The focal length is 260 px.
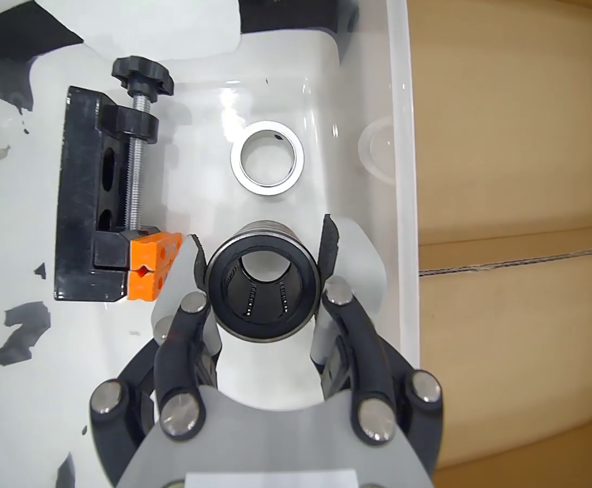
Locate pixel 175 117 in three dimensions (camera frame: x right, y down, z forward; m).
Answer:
(-0.086, -0.088, 0.173)

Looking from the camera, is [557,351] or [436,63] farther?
[557,351]

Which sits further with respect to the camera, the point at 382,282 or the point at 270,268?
the point at 270,268

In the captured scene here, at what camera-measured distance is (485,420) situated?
231 mm

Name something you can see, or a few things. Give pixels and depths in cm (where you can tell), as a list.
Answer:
- clear plastic bin (399, 125)
- black cylindrical bearing (263, 288)
- silver ring (267, 158)
- black screw clamp (92, 201): 11.9 cm

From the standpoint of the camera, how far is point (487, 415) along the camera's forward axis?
0.756 feet

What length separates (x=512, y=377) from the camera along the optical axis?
0.229m

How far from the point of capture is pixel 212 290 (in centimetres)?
10.4

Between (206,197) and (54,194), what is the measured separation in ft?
0.346

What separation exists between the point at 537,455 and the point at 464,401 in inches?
4.18

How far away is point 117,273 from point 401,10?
6.65 inches

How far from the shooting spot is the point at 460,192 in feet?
0.662

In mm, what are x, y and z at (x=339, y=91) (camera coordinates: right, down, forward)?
(25, -90, 150)

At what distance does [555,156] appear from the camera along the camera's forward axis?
210 millimetres

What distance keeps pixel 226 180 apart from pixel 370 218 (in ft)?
0.347

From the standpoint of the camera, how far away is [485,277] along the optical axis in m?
0.214

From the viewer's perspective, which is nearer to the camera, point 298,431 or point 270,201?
point 298,431

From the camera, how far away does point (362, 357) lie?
7.3 centimetres
